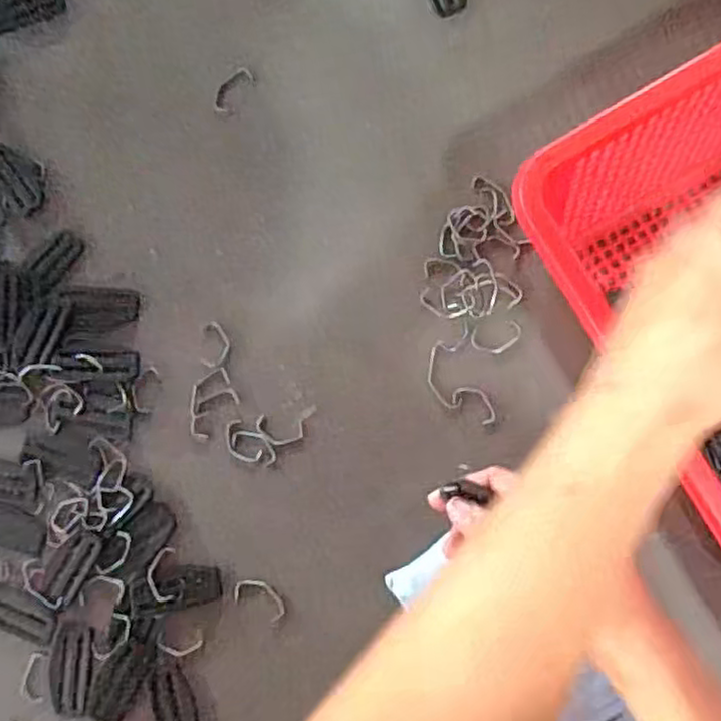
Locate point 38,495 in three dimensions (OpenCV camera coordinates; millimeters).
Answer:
(-224, 94, 493)

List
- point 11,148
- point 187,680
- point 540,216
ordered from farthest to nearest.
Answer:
point 11,148 → point 187,680 → point 540,216

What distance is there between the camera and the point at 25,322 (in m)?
0.504

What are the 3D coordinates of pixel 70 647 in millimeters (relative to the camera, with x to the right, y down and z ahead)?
(-196, 194, 479)

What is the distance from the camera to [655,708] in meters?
0.291

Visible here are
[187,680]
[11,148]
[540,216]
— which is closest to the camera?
[540,216]

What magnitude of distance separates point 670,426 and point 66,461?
0.411 meters

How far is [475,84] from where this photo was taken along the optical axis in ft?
1.640

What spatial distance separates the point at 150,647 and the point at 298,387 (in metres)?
0.199

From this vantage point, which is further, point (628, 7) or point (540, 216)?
point (628, 7)

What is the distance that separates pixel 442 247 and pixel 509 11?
0.582 ft

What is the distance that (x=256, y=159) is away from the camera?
1.679 ft

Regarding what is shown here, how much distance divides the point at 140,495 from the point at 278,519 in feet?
0.321

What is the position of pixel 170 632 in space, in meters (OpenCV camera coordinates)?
(-0.127, 0.182, 0.474)

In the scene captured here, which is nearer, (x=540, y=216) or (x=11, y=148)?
(x=540, y=216)

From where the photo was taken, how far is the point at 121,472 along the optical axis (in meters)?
0.488

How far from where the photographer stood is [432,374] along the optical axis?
0.481 metres

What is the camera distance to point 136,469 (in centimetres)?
49.0

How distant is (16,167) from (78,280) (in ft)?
0.354

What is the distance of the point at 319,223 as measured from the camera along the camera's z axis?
50.3 cm

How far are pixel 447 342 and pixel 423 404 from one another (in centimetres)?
4.5

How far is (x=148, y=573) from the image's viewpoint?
477 millimetres
